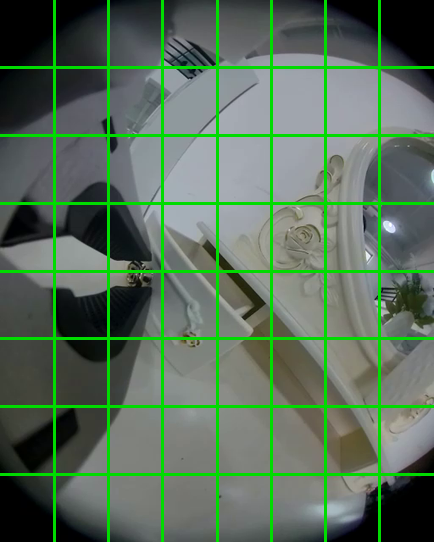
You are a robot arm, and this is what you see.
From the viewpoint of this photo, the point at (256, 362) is 0.163 m away.
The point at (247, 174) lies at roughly 0.332 m from the camera.
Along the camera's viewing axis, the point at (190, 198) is 0.477 m out.
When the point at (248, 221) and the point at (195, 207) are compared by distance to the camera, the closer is the point at (248, 221).
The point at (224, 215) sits 0.366 m from the camera.
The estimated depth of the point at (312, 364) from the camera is 0.165 m.
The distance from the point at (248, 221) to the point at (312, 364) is 0.346 m.
